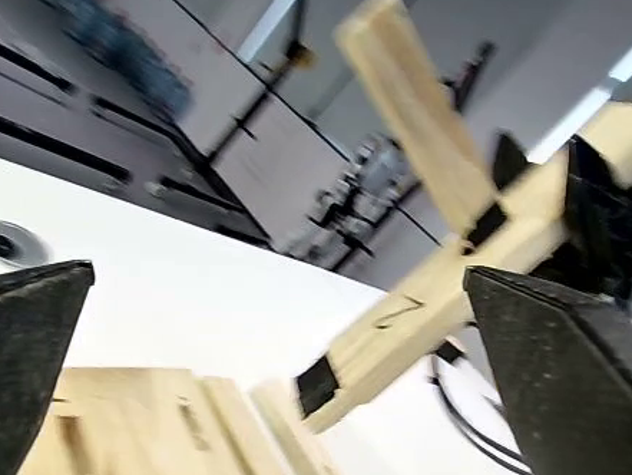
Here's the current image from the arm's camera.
How far off is pixel (625, 342) from whoever took this picture, in millimetres? Reply in plain English.
=> The distance between the lens and pixel (625, 342) is 65 millimetres.
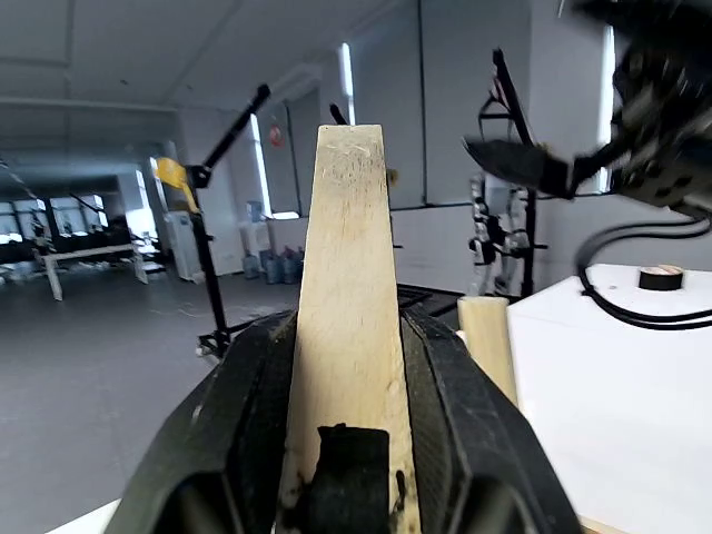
How far off is pixel (337, 346) from whoever took this picture, in millimetres? Reply in plain English.
=> The distance between the lens and pixel (337, 346) is 85 millimetres.
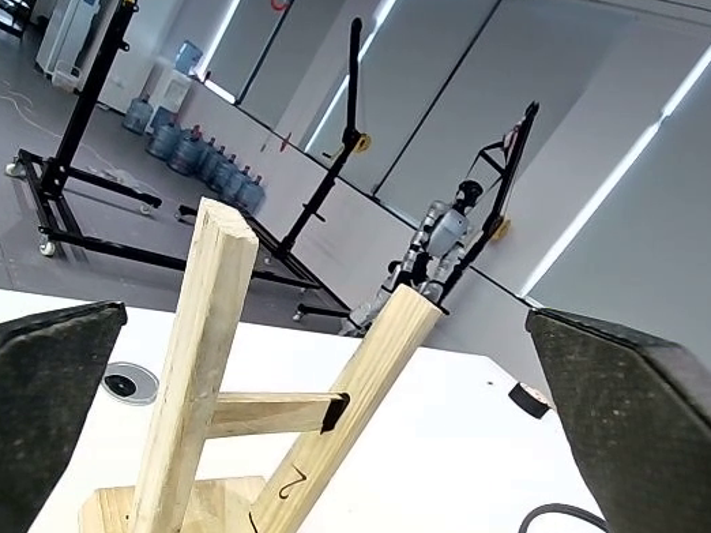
How far off is pixel (311, 408) from whoever took this picture, in millimetres? Reply in plain English.
=> The distance between the lens and pixel (311, 408) is 238 millimetres.
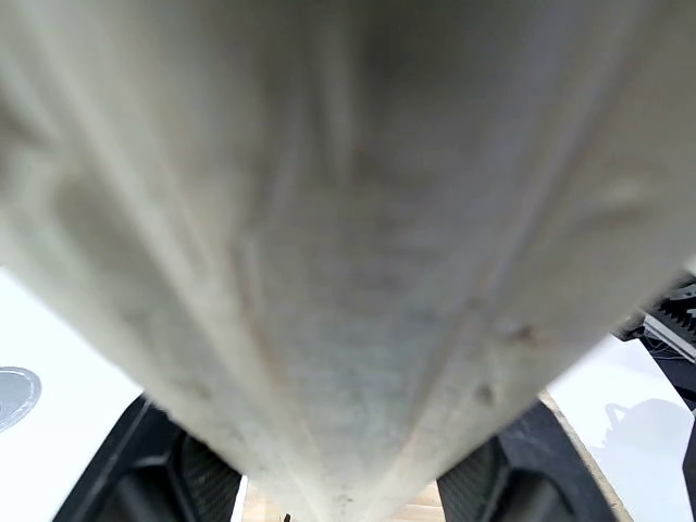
How far off is pixel (636, 398) from whoever took this picture, in millimetres? Reply in plain English.
=> The distance between the lens and pixel (636, 398) is 351 millimetres.
